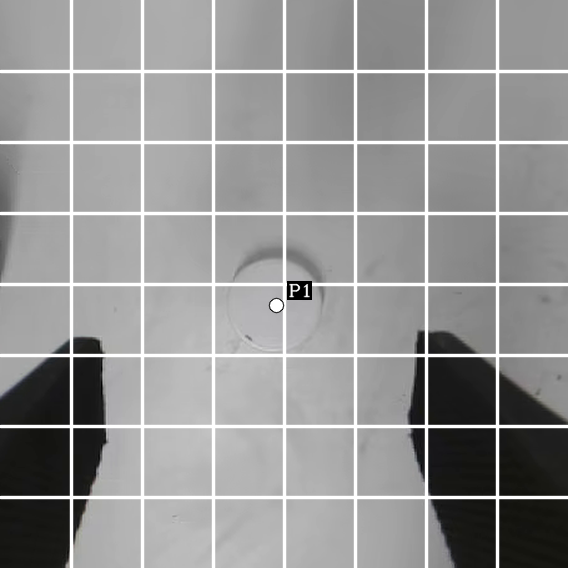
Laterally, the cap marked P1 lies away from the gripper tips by 0.4 inches right.
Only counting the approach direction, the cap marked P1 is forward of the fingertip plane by 4.7 inches.
